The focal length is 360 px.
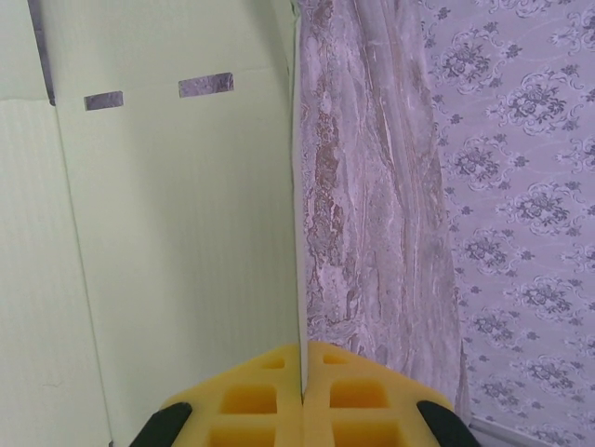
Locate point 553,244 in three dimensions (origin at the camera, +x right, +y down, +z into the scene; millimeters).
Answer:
(292, 24, 412)

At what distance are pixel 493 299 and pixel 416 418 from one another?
1.626ft

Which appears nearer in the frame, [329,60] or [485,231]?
[329,60]

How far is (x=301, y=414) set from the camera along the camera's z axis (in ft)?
0.20

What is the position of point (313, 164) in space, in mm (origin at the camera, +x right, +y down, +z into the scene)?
(11, -45, 272)

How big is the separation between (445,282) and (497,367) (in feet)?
0.58

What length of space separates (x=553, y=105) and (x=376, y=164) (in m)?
0.20

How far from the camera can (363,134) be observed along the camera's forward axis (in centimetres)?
32.0

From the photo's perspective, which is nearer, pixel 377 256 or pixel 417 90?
pixel 377 256

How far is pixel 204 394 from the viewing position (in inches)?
2.63

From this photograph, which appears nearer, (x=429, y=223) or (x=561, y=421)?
(x=429, y=223)

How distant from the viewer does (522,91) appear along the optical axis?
14.83 inches

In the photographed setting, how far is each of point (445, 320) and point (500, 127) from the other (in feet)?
0.80

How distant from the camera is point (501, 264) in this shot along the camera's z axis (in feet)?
1.51

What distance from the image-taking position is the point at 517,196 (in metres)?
0.42

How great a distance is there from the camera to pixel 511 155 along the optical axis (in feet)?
1.33

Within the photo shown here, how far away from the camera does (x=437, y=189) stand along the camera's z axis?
1.418 ft
